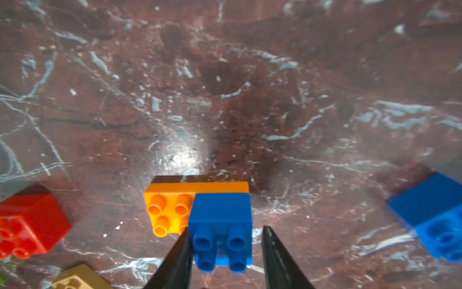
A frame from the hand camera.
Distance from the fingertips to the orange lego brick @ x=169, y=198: 4.1 centimetres.
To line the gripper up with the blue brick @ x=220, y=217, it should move 0.4 centimetres to the left and 2.0 centimetres up.
